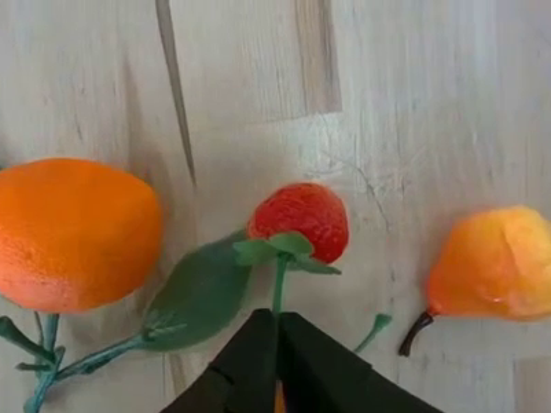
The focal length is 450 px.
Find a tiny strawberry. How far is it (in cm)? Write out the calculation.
Location: (304, 208)
Endpoints: (262, 204), (348, 232)
Span in pixels = √((348 − 262)² + (232 − 204)²) = 90 px
Physical span ≈ 2.3 cm
Distance from the camera = focal length × physical span / span in pixels = 450 × 2.3 / 90 = 11.5 cm
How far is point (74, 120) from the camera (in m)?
0.124
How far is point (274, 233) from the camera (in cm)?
11.4
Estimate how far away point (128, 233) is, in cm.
9.7
